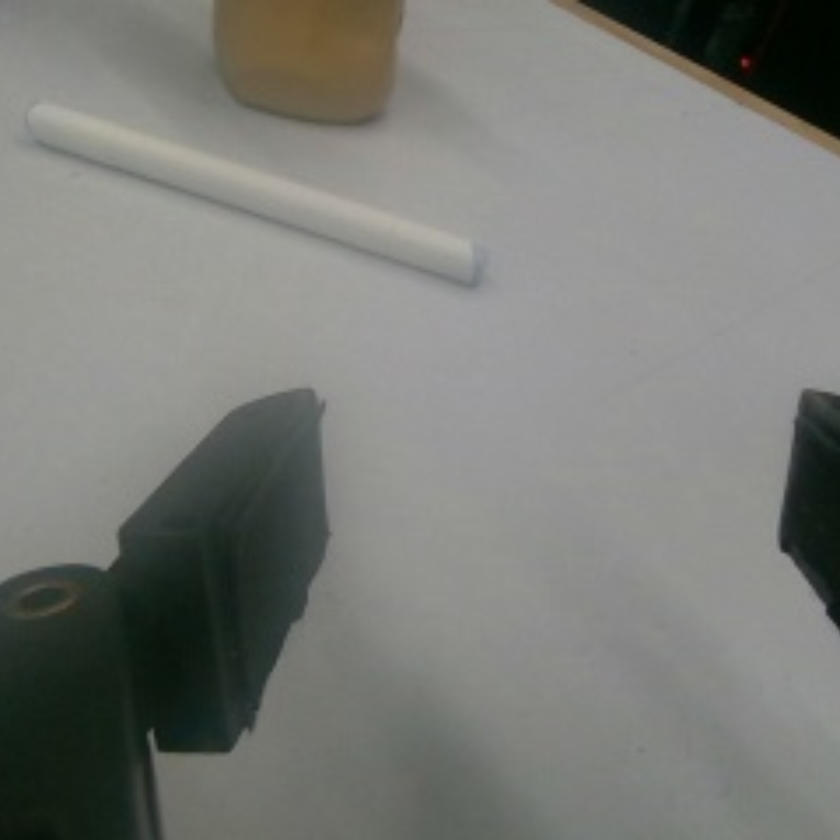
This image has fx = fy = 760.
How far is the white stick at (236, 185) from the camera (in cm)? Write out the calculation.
Actual size: about 14.6 cm
Endpoints: (26, 116), (481, 267)
Size in pixels = sqrt((481 - 26)^2 + (267 - 116)^2) = 479 px
Distance = focal length * actual size / size in pixels = 760 * 14.6 / 479 = 23.2 cm
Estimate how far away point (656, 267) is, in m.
0.270
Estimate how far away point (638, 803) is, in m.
0.131
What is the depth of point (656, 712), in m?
0.144
